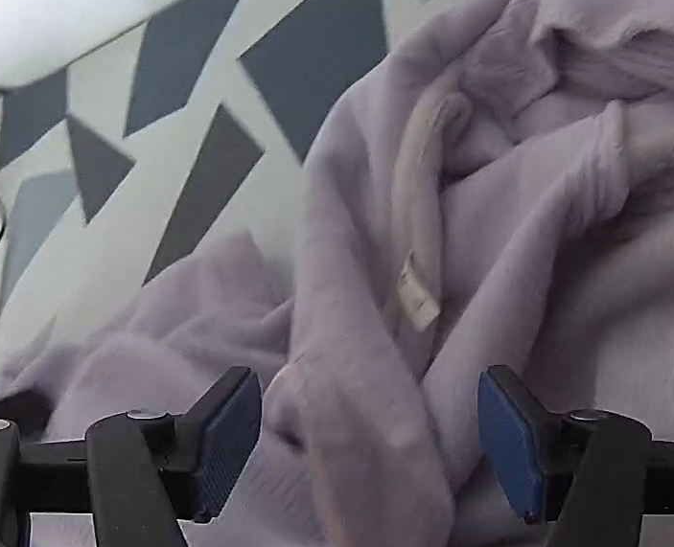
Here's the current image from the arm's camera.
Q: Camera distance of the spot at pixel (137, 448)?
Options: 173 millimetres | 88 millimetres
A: 88 millimetres
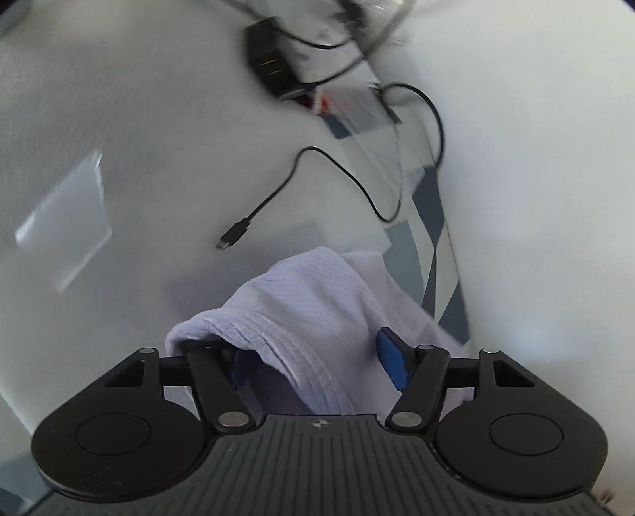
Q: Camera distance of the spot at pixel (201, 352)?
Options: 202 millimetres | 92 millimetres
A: 92 millimetres
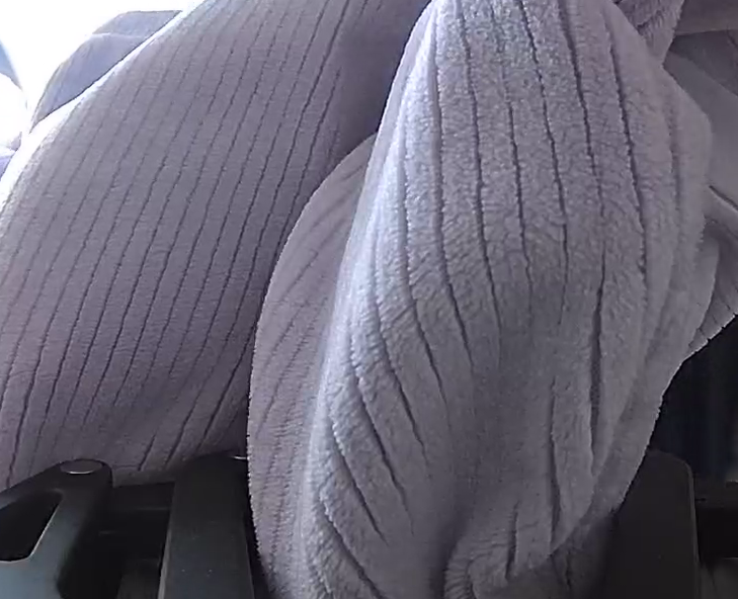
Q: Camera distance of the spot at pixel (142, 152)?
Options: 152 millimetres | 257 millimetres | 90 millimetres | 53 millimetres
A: 90 millimetres
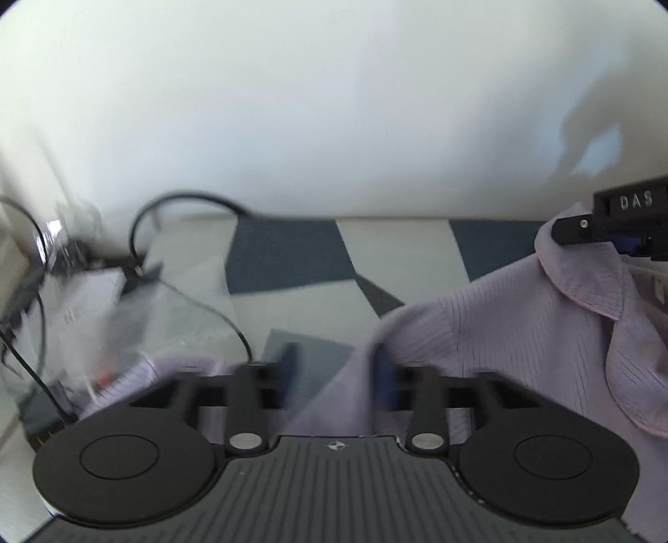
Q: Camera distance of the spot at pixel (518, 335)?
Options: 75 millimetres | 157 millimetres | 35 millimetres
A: 157 millimetres
